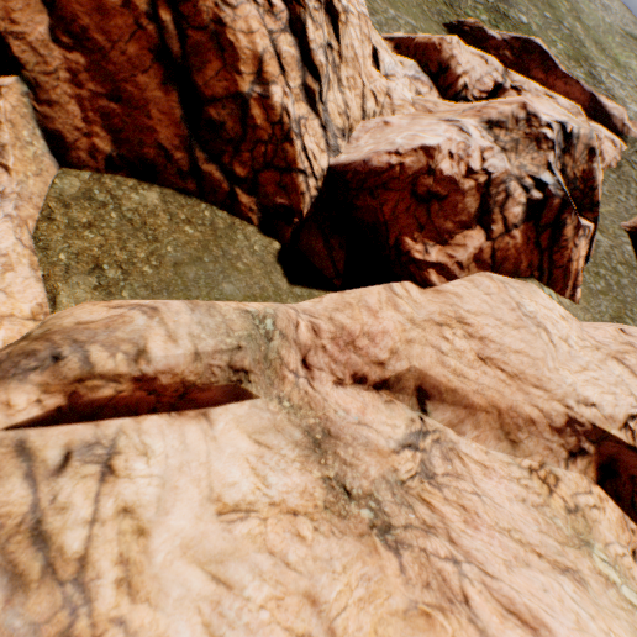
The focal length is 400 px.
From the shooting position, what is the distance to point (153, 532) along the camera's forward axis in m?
8.09

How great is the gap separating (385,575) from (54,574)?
606cm

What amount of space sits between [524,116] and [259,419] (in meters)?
17.6

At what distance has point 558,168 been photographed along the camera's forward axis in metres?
18.5

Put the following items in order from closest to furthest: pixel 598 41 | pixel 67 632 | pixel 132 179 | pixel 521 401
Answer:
1. pixel 67 632
2. pixel 521 401
3. pixel 132 179
4. pixel 598 41

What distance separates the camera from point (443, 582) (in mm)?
7931

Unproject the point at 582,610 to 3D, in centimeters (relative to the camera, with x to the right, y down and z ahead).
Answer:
(537, 594, 773)

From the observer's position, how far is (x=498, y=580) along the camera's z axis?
795 centimetres

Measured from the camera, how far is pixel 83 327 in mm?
9677

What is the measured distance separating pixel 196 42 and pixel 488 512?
17241mm

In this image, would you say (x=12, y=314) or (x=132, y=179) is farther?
(x=132, y=179)

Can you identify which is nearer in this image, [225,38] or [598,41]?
[225,38]

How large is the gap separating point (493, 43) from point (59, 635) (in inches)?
1648

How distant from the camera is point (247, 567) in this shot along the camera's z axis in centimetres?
792

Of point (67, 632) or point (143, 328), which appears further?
point (143, 328)

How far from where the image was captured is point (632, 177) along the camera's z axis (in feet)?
101

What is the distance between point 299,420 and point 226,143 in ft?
33.6

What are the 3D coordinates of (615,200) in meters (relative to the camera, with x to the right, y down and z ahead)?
(22.10, -8.74, 28.33)

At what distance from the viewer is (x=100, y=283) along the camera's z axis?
40.1 feet

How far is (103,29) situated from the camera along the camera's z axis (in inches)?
526

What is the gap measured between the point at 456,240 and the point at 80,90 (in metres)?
14.5

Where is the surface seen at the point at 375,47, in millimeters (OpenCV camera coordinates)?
(3129, -14490, 21110)

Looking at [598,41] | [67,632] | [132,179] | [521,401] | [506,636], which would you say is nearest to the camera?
[67,632]
